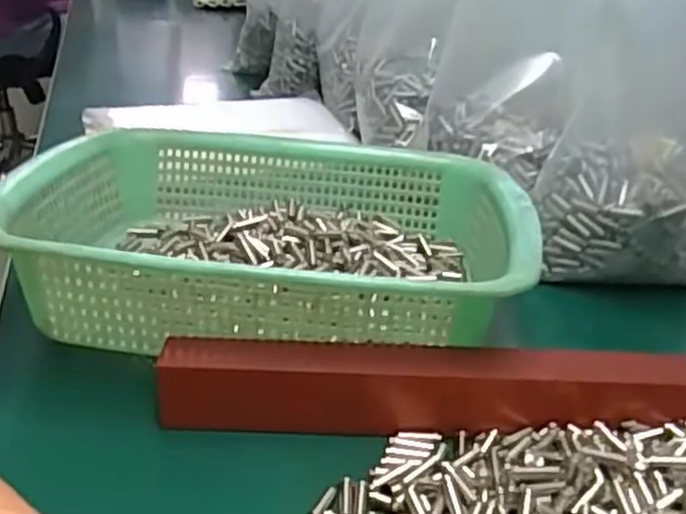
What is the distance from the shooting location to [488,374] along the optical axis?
35.6cm

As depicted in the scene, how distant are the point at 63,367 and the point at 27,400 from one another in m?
0.027

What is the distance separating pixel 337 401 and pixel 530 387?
0.094 m

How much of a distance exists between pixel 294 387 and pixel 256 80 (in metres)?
0.726

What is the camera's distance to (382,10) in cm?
79.8

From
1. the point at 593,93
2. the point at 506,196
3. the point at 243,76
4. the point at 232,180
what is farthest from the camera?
the point at 243,76

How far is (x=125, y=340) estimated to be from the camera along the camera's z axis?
0.391 m

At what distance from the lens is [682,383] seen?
1.168ft

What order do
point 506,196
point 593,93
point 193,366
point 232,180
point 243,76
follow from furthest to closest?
1. point 243,76
2. point 232,180
3. point 593,93
4. point 506,196
5. point 193,366

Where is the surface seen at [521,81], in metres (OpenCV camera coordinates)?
(0.137, -0.134, 0.567)

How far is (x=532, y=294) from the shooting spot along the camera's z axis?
527mm

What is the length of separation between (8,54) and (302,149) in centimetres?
215.5

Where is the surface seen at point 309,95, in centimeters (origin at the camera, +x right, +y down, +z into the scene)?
(-3.7, -18.1, 83.6)

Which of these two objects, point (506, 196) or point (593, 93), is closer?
point (506, 196)

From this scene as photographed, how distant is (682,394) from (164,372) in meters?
0.250

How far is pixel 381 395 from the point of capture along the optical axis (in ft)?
1.182

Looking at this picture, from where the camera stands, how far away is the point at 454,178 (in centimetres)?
53.5

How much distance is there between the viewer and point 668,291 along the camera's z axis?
20.21 inches

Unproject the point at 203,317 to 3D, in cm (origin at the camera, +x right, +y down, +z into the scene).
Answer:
(-7.1, 3.1, 37.9)

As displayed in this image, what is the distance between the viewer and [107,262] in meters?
0.358

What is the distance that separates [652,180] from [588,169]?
4.2 cm

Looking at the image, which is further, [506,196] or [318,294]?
[506,196]
